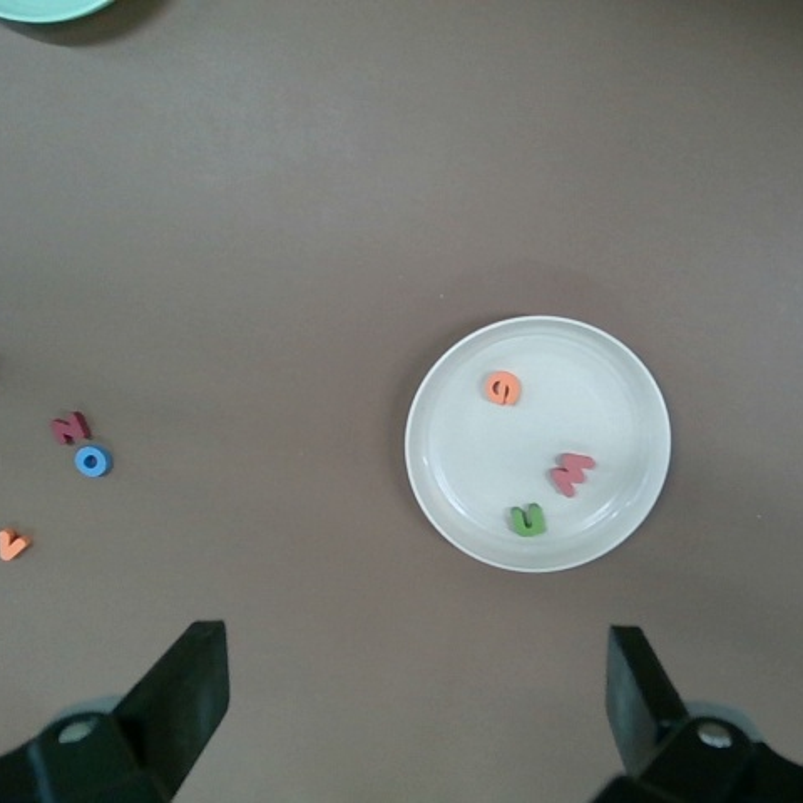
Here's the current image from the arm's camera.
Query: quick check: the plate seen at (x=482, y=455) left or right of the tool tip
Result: right
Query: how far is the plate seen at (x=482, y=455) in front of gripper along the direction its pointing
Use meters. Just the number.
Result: 0.341
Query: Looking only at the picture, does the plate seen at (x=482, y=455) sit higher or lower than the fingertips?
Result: higher
